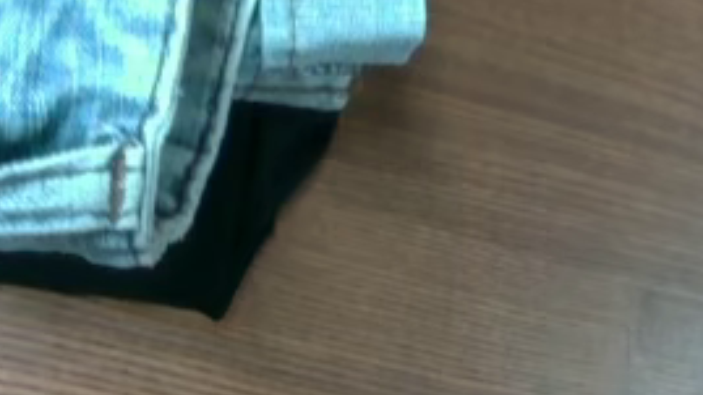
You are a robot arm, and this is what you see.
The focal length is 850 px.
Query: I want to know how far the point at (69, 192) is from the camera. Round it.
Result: 12 centimetres
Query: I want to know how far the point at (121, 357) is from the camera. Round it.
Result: 21 centimetres
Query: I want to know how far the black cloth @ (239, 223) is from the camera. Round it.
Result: 20 centimetres
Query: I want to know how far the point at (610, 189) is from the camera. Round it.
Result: 27 centimetres
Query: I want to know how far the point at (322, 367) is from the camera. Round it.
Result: 23 centimetres
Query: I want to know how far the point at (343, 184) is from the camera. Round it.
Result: 24 centimetres
